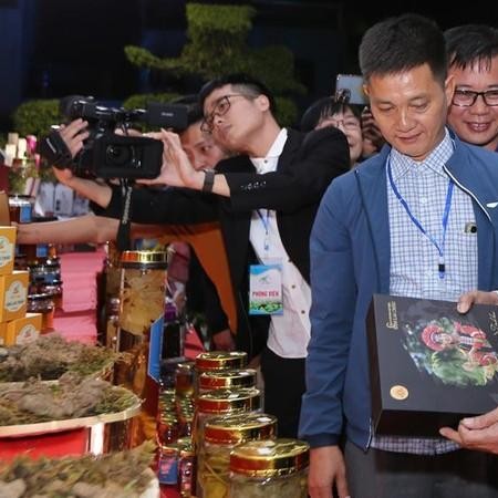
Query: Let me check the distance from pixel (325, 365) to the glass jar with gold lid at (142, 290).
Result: 1.9 ft.
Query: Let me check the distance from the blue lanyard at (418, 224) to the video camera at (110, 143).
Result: 3.8 ft.
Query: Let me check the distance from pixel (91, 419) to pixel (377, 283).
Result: 2.4 ft.
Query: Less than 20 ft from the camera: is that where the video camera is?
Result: Yes.
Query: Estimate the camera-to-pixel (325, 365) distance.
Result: 10.1 ft.
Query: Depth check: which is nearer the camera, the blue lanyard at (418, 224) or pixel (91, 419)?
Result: Pixel (91, 419).
